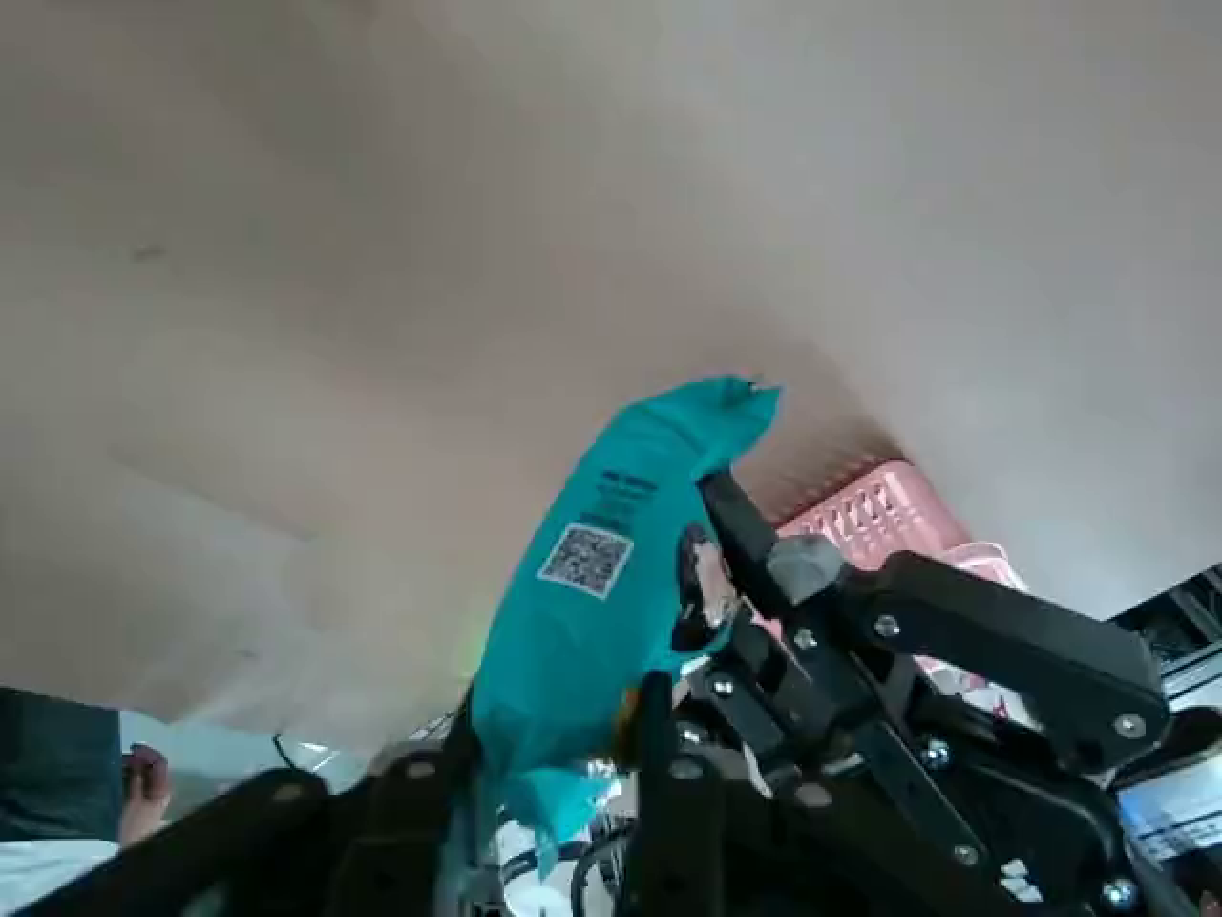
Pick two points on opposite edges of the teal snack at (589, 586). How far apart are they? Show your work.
True span ≈ 3.2 cm
Edges: (525, 554), (672, 628)
Apparent span = √((672 − 525)² + (628 − 554)²) = 165 px
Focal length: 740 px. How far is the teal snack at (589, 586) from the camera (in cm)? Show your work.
Distance = focal length × true span ÷ apparent span = 740 × 3.2 ÷ 165 = 14.4 cm
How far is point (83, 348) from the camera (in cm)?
48.6
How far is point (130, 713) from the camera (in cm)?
78.8
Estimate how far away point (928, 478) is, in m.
0.800
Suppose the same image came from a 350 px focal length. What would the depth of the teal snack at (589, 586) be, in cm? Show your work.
Distance = focal length × true span ÷ apparent span = 350 × 3.2 ÷ 165 = 6.8 cm
